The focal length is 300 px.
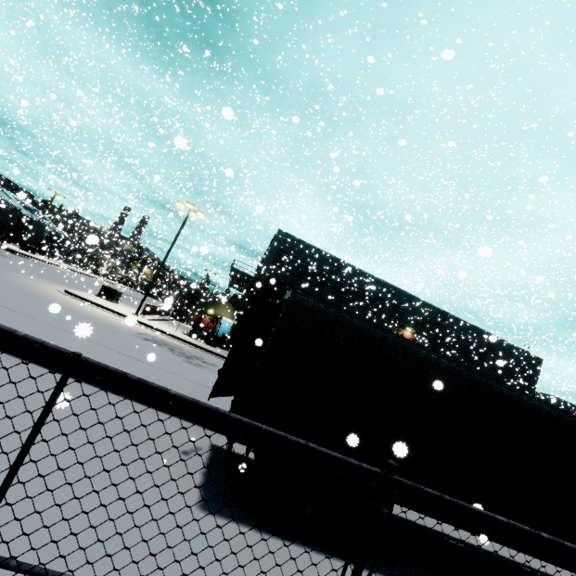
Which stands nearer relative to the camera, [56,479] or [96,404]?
[56,479]

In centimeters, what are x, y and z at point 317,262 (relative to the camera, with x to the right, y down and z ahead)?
(371, -307, 3653)

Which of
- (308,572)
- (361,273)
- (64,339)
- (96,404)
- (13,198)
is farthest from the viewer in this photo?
(13,198)

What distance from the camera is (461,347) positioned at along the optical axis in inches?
1554

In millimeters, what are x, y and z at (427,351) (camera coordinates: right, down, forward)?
(2769, 1253, 5888)

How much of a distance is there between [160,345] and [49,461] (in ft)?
42.0

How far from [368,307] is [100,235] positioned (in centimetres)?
7434

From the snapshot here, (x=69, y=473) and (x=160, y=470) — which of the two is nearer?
(x=69, y=473)

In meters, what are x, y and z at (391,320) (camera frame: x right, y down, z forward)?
(13.26, 4.14, 37.72)

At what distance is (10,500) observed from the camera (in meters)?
3.55

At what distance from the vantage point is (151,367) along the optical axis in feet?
33.4

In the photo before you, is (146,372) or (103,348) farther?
(103,348)

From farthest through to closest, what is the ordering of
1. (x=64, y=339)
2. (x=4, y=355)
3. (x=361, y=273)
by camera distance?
(x=361, y=273), (x=64, y=339), (x=4, y=355)

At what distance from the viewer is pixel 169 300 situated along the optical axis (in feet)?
14.5

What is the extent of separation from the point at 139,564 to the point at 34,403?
4.14m

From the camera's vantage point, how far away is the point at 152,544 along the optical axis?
3.80 meters

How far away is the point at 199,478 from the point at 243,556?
72.8 inches

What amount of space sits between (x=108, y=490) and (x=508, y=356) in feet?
162

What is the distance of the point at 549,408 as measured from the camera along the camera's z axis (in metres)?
6.19

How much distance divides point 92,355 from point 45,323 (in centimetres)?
279

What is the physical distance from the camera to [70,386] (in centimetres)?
725

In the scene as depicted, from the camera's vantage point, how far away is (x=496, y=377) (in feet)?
131

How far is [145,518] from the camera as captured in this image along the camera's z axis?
415 centimetres
